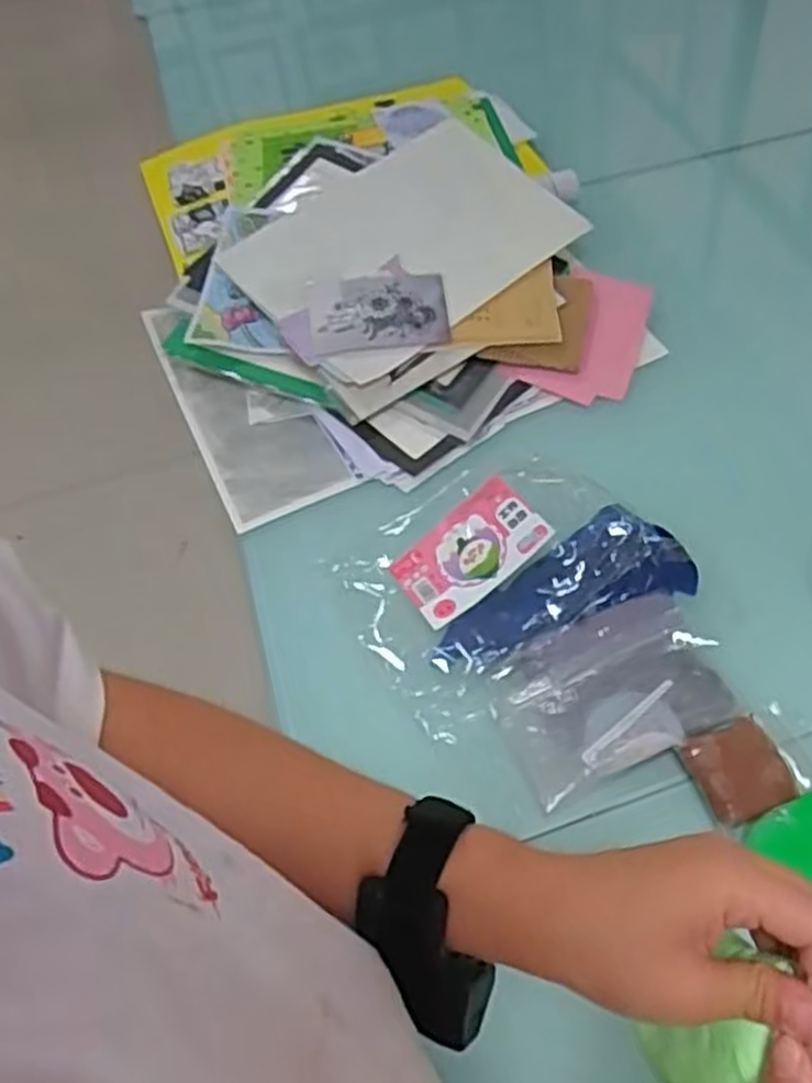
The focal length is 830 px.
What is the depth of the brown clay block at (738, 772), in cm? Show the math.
Endpoints: (712, 729), (764, 814)
Physical size ≈ 7.9 cm
Size in the image = √((764 − 712)² + (814 − 729)²) = 100 px
Depth = focal length × physical size ÷ size in the image = 830 × 7.9 ÷ 100 = 65.6 cm
